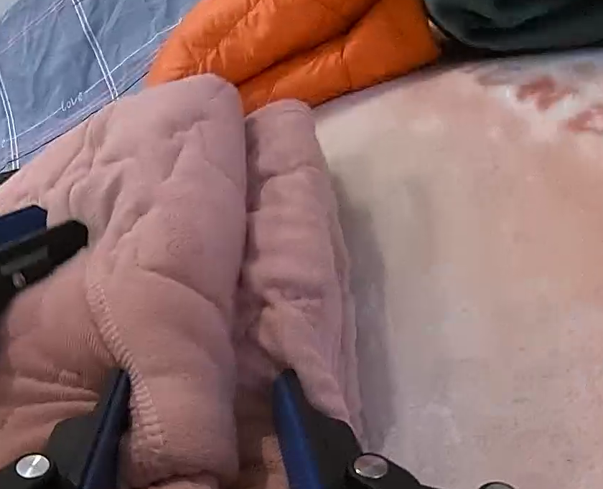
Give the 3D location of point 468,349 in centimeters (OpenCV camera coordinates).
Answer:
(5.4, 3.2, 13.2)

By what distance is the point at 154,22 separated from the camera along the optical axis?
2.915ft

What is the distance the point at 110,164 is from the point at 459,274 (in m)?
0.140

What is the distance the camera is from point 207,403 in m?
0.098

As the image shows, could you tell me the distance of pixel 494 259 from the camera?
148 mm

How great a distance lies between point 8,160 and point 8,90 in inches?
8.09

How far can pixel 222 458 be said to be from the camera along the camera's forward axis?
9.3cm

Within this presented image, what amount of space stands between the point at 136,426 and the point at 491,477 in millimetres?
95

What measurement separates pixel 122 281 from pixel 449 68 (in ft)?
0.760

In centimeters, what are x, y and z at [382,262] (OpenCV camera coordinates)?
(3.2, 0.7, 17.5)

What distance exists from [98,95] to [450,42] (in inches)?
35.72

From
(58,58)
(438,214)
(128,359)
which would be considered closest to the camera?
(128,359)

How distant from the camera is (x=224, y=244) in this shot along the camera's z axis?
129mm

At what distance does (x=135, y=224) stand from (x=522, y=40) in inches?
8.78

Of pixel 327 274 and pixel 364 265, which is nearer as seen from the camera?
pixel 327 274

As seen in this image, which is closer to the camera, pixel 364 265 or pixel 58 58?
pixel 364 265

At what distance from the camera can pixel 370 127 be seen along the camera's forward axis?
24.1 cm

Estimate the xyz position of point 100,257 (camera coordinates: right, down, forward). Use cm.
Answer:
(-6.3, 0.3, 13.0)

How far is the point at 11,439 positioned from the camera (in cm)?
9.0

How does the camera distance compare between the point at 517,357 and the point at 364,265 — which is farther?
the point at 364,265

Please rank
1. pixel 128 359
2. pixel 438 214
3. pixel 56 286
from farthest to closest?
1. pixel 438 214
2. pixel 56 286
3. pixel 128 359

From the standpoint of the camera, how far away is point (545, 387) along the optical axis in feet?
0.362

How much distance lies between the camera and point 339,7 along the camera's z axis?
0.255 meters
